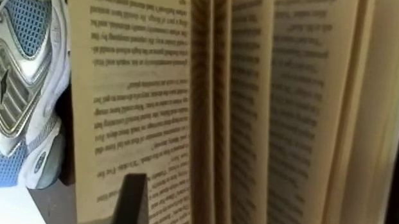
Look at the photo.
Question: The spot at (389, 80) or the spot at (16, 217): which one is farther away from the camera?
Answer: The spot at (16, 217).

Question: In this picture, how far from the camera is the spot at (375, 65)?
Answer: 15 centimetres.

Question: What's the range from the camera to the spot at (363, 194)?
Answer: 16 centimetres.

Question: Camera-to-spot at (17, 81) range?
Answer: 45 centimetres.

